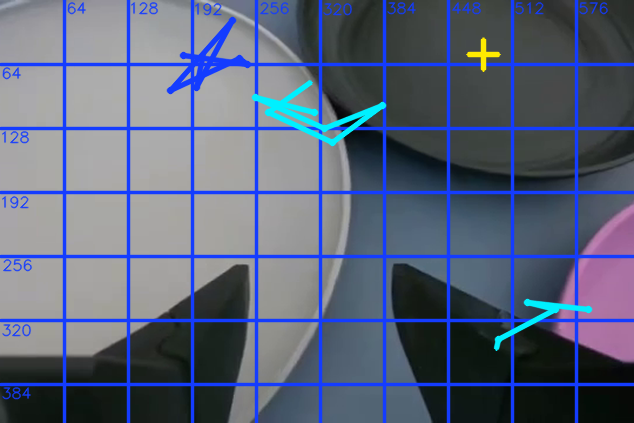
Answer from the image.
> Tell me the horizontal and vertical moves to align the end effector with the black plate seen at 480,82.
right: 9.2 centimeters, up: 5.0 centimeters
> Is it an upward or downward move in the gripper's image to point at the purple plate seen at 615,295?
down
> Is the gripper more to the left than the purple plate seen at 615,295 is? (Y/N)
Y
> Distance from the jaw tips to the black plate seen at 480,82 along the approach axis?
about 11.1 centimeters
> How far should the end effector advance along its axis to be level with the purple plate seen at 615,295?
about 3.1 centimeters
